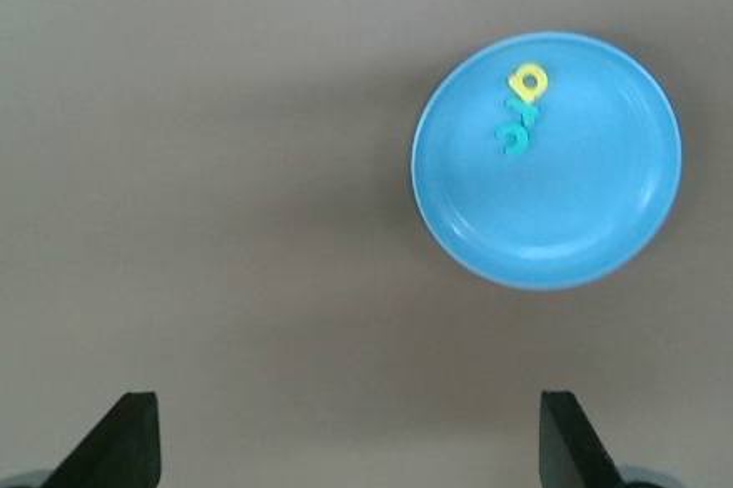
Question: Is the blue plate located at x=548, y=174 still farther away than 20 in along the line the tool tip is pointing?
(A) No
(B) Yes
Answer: (A)

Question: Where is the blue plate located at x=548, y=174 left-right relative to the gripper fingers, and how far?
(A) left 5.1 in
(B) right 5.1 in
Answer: (B)

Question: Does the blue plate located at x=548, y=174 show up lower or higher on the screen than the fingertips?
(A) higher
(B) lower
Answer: (A)

